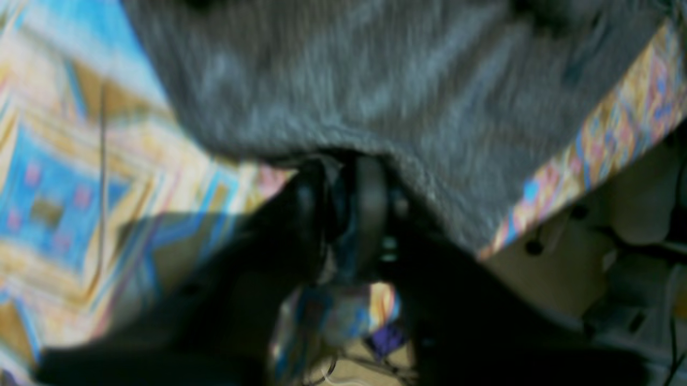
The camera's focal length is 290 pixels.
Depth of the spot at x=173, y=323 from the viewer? About 5.2 cm.
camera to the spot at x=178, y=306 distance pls About 5.6 cm.
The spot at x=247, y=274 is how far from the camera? About 6.5 cm.
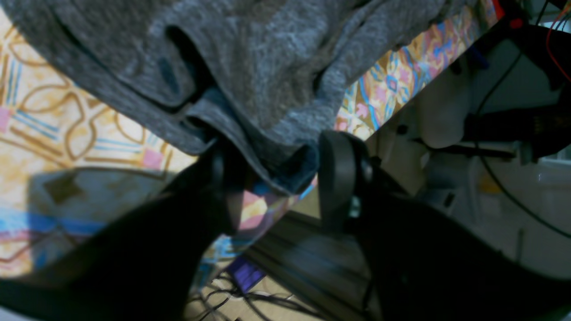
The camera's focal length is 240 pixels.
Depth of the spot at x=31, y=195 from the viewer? About 7.3 cm.
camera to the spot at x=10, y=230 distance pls About 7.1 cm.
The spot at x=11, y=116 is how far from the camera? About 6.9 cm.
